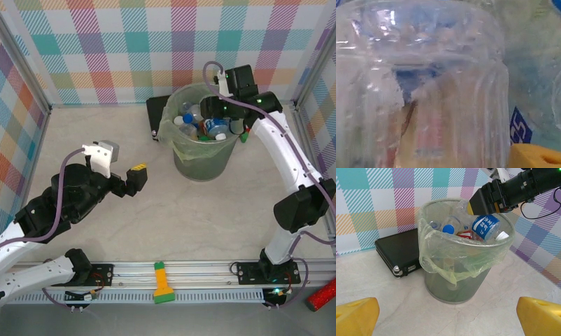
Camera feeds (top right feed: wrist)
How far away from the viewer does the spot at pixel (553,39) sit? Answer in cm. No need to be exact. The depth is 15 cm.
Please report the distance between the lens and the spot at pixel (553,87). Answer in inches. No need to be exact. Its depth is about 6 in.
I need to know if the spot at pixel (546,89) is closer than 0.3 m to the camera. yes
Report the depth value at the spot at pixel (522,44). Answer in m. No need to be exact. Estimated at 0.16 m.
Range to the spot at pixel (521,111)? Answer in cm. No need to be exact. Maybe 16 cm.
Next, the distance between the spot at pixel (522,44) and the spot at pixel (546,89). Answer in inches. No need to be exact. My estimate is 1 in.
